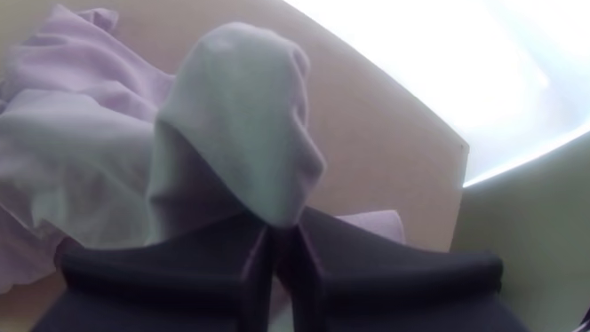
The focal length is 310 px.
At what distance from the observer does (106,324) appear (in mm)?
34

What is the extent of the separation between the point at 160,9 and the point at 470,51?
1.937 feet

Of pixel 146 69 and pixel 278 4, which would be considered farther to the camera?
pixel 278 4

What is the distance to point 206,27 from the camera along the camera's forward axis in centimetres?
35.9

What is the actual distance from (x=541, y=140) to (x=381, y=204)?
56.3 centimetres

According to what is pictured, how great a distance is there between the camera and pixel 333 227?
75 mm

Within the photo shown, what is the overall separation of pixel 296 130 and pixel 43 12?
0.433 metres

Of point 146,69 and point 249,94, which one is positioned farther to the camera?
point 146,69

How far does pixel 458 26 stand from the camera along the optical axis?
507 millimetres

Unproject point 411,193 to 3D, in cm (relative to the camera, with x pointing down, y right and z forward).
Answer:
(4.0, 16.0, 39.9)

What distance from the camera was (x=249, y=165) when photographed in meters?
0.087

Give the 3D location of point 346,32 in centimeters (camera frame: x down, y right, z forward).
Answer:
(-31.0, 12.4, 65.9)

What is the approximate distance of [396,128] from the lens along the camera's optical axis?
426 millimetres

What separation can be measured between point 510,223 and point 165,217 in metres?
1.110

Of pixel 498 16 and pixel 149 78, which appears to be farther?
pixel 498 16

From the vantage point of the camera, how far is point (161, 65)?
0.320 meters

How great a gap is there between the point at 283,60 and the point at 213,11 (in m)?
0.357

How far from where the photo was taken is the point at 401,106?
0.444 meters

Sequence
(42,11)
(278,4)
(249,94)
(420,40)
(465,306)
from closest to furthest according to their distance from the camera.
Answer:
(465,306) → (249,94) → (42,11) → (278,4) → (420,40)

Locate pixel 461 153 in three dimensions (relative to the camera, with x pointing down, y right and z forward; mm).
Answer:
(-15, 287, 471)

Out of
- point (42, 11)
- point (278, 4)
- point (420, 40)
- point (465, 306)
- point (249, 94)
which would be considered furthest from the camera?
point (420, 40)

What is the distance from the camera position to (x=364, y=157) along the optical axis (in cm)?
38.7

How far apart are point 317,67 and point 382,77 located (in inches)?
4.52
